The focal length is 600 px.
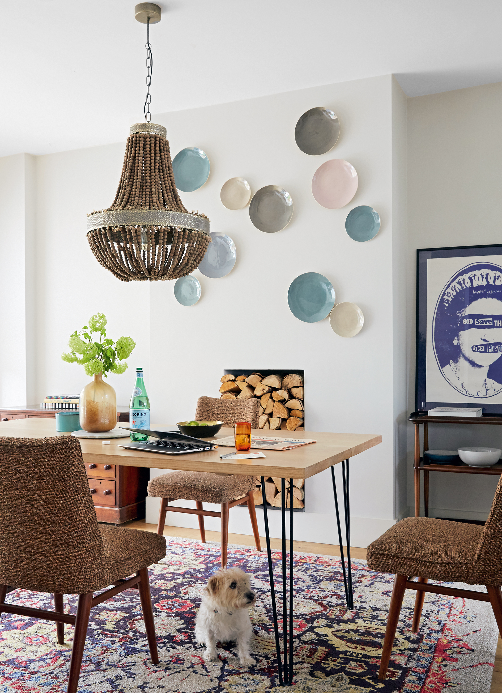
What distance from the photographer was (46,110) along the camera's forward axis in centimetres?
390

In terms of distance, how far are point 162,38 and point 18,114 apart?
4.84 ft

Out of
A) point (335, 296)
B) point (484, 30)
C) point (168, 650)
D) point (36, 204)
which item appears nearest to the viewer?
point (168, 650)

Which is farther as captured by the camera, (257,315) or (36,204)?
(36,204)

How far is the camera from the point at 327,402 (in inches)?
139

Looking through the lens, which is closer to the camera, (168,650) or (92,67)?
(168,650)

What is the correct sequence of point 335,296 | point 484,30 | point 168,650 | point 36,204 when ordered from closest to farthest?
point 168,650
point 484,30
point 335,296
point 36,204

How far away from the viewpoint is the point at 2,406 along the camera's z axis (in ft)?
15.8

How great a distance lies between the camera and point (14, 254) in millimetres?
4785

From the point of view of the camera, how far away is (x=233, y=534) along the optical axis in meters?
3.67

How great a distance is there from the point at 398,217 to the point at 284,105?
971 millimetres

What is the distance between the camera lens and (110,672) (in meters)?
1.98

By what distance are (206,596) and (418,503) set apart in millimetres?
1667

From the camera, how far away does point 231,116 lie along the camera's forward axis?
3.79 m

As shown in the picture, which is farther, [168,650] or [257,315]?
[257,315]

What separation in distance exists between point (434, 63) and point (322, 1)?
0.92m

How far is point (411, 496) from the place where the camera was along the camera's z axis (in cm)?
372

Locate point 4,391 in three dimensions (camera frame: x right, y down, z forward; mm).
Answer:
(-1990, 365, 4855)

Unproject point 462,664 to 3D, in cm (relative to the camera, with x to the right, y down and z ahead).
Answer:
(71, 106, 202)

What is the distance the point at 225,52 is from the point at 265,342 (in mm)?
1622

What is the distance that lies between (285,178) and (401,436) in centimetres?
170

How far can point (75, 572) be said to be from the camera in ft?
5.38

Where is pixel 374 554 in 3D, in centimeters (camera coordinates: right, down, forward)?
(38, 64, 186)
